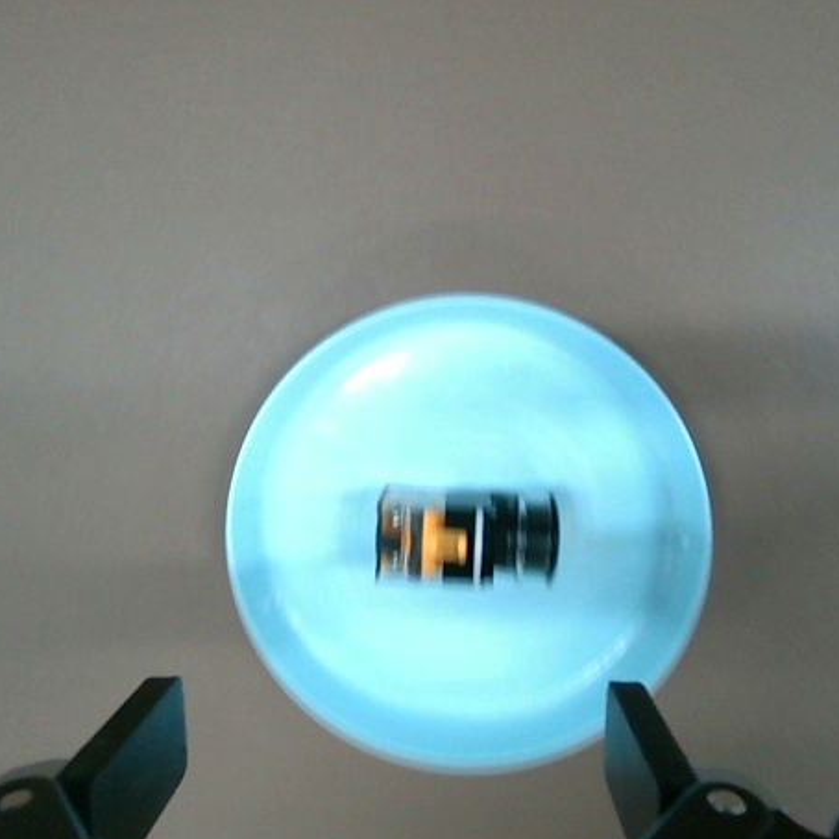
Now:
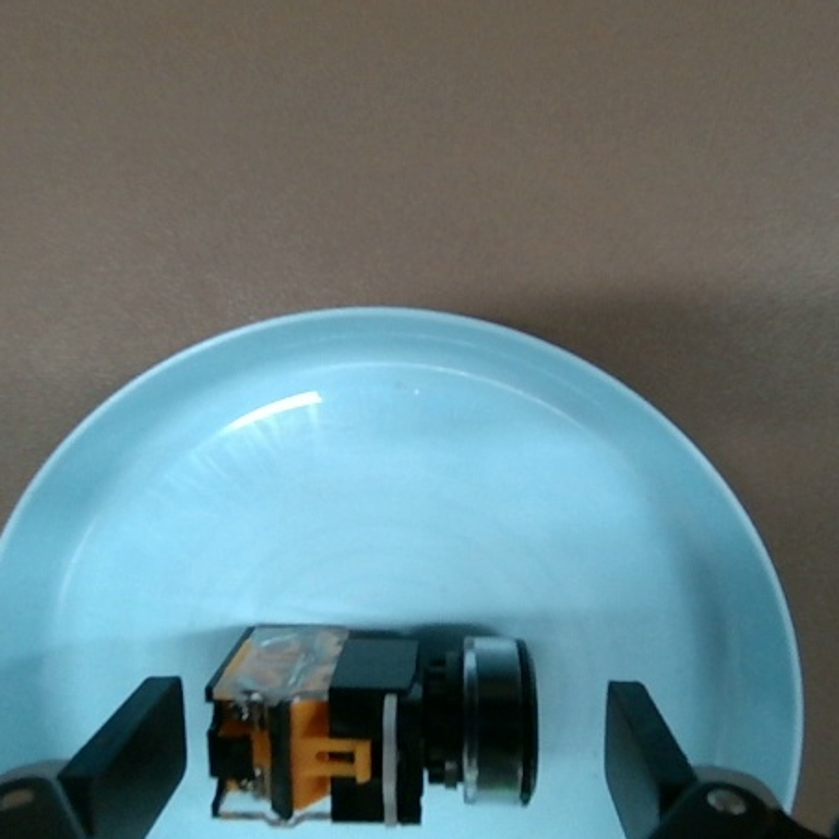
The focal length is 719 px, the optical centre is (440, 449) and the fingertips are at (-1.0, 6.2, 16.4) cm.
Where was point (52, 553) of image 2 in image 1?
[270, 444]
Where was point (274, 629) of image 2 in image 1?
[401, 485]
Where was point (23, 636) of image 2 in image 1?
[255, 487]
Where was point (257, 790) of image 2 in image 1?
[401, 562]
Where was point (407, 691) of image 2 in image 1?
[488, 509]
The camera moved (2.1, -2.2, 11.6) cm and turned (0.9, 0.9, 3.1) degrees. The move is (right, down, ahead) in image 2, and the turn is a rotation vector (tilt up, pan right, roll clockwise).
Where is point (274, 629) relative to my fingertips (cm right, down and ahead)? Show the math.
In image 1: (401, 485)
Lens distortion: small
Corrected for the turn = (401, 485) rotated by (-0.9, -0.9, -3.1) degrees = (392, 499)
Parallax in y = 499 − 629 = -130 px
Pixels from centre = 499 − 449 = 50 px
Depth = (focal length × move down − pixels from centre × move ahead) / parallax = (719 × (-2.2) − 50 × 11.6) / (-130) = (-1581.8 − 580) / (-130) = -2161.8 / (-130) = 16.6 cm
Right of the camera = (x − centre x) × depth / focal length = (274 − 440) × 16.6 / 719 = -3.8 cm
Down from the camera = (y − centre y) × depth / focal length = (629 − 449) × 16.6 / 719 = 4.2 cm
Offset = (right, down, depth) − fingertips = (-3.8, 4.2, 16.6) − (-1.0, 6.2, 16.4) = (-2.8, -2.0, 0.2) cm
Between the fingers? no
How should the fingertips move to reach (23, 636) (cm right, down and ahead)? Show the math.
In image 1: (255, 487)
Lens distortion: small
Corrected for the turn = (255, 487) rotated by (-0.9, -0.9, -3.1) degrees = (245, 509)
Parallax in x = 245 − 23 = 222 px
Pixels from centre = 245 − 440 = -195 px
Depth = (focal length × move right − pixels from centre × move ahead) / parallax = (719 × 2.1 − (-195) × 11.6) / 222 = (1509.9 − (-2262)) / 222 = 3771.9 / 222 = 17.0 cm
Right of the camera ≈ -10.0 cm
Down from the camera ≈ 4.5 cm
Offset = (right, down, depth) − fingertips = (-10.0, 4.5, 17.0) − (-1.0, 6.2, 16.4) = (-9.0, -1.7, 0.6) cm
Between the fingers? no
